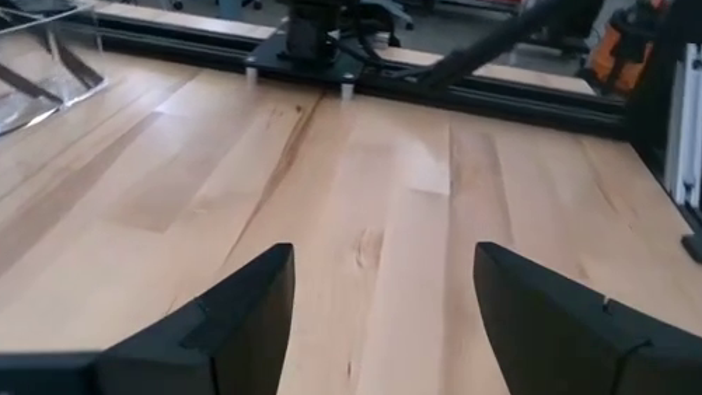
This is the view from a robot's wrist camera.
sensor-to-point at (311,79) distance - 491mm
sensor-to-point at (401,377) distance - 229mm
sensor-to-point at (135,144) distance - 371mm
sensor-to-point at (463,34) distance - 3273mm
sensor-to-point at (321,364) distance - 229mm
